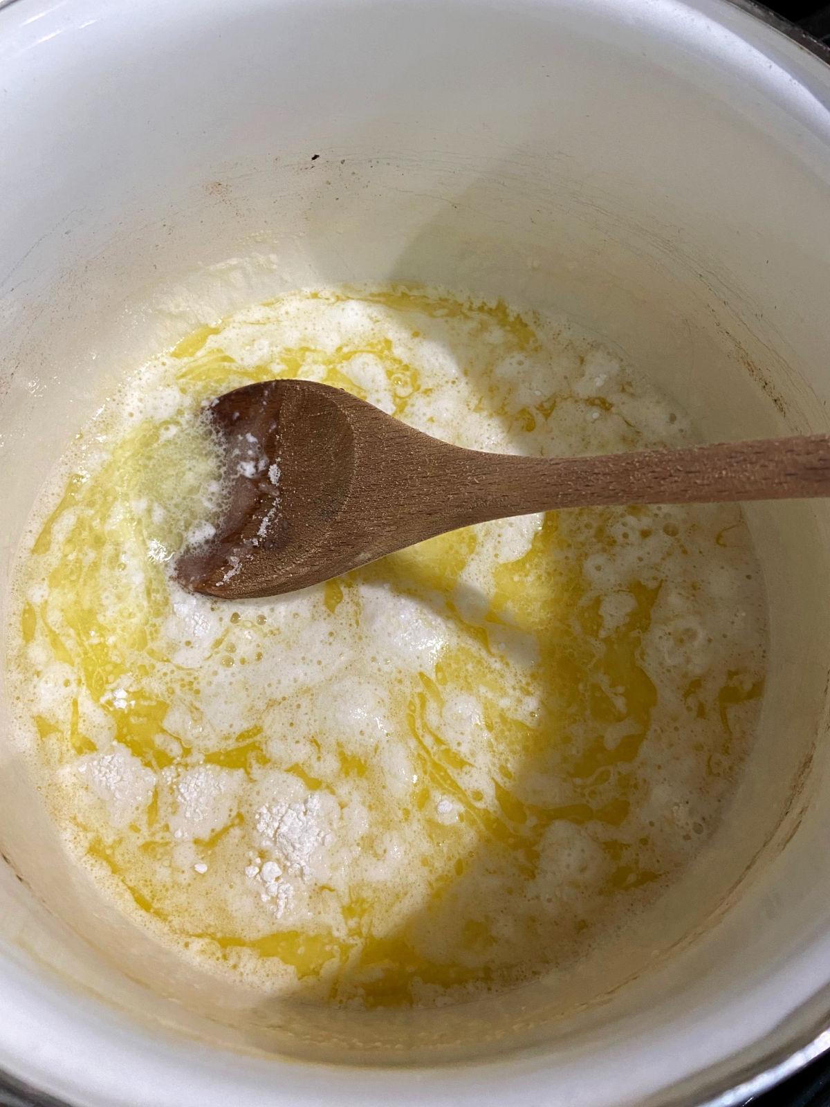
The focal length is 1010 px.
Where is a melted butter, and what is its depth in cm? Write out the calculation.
Pixel: (392, 675)
Endpoints: (16, 664), (763, 675)
Size in the image = sqrt((763 - 16)^2 + (675 - 664)^2) = 747 px
Actual size: about 18.5 cm
Depth = focal length * actual size / size in the image = 1010 * 18.5 / 747 = 25.0 cm
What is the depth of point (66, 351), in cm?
25.7
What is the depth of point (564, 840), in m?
0.24
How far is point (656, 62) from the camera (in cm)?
21.2
